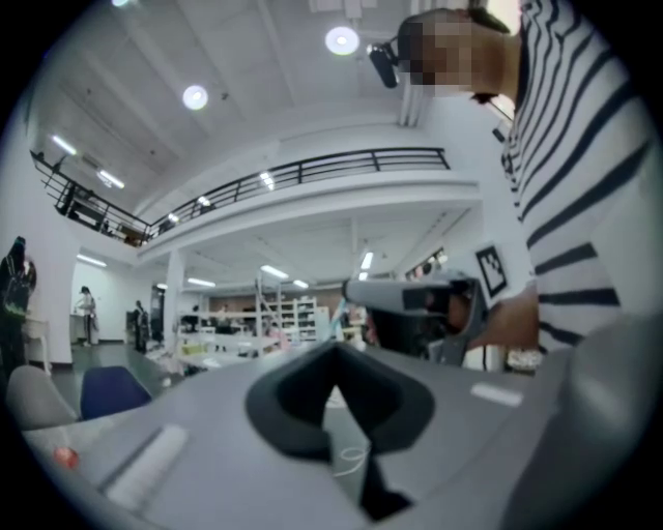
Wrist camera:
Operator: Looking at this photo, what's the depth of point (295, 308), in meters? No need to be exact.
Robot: 6.97 meters
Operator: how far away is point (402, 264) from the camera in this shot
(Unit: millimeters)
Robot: 5638 millimeters
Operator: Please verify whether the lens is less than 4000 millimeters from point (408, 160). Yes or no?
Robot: yes
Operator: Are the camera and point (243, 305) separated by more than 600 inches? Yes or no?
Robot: no
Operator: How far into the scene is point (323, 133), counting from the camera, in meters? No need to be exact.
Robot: 2.89 meters
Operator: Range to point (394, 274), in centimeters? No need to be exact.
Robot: 671 centimeters
